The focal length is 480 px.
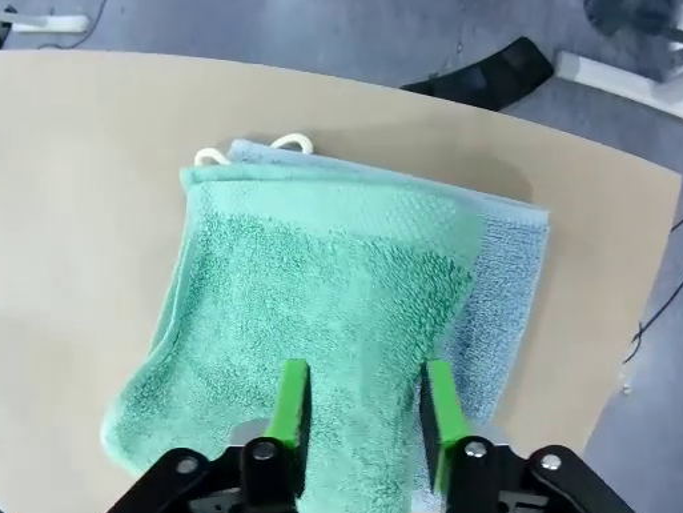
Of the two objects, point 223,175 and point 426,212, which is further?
point 223,175

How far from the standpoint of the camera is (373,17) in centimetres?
107.9

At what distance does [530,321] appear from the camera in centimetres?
23.8

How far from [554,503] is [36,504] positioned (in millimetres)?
610

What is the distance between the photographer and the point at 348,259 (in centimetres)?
21.0

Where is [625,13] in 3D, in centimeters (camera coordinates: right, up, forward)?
(58.6, 50.9, 79.2)

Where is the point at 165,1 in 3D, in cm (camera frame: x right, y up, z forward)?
(-53.4, 77.1, 125.8)

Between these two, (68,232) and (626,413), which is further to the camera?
(626,413)

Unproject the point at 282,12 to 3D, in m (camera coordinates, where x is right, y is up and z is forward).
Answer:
(-0.155, 0.637, 1.148)

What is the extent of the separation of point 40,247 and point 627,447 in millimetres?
1328

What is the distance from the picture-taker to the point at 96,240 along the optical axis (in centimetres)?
32.7

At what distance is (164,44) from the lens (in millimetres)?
1281

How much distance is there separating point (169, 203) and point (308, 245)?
12.8 centimetres

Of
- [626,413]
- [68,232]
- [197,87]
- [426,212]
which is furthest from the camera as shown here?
[626,413]

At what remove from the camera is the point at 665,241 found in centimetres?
20.8

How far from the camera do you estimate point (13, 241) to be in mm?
366

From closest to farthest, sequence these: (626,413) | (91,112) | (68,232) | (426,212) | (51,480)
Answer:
(426,212) < (91,112) < (68,232) < (51,480) < (626,413)

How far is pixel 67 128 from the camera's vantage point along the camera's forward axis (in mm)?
323

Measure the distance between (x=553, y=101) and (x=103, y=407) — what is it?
1.04 metres

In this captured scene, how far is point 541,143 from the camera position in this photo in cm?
22.3

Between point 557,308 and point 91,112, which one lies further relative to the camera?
point 91,112

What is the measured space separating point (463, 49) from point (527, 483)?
1.10 metres

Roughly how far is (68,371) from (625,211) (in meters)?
0.43
